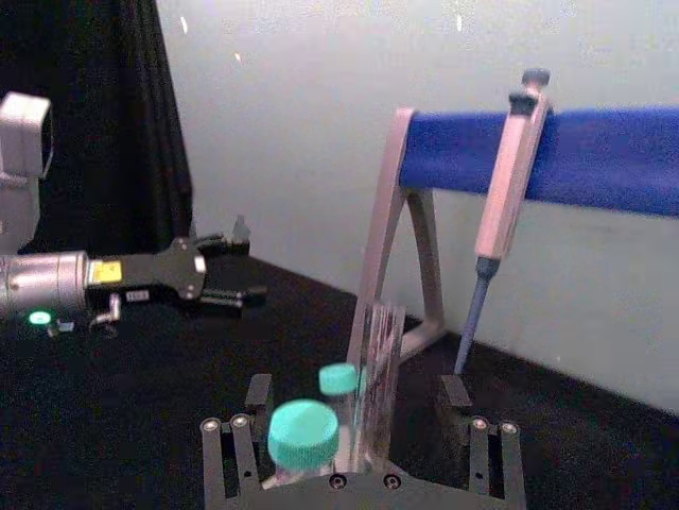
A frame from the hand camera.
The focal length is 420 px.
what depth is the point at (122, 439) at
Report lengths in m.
0.352 m
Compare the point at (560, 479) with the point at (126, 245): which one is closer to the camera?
the point at (560, 479)
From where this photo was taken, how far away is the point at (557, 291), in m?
0.437 m
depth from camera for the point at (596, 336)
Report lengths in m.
0.420 m
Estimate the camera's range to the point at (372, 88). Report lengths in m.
0.549 m
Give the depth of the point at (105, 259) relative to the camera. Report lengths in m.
0.368 m
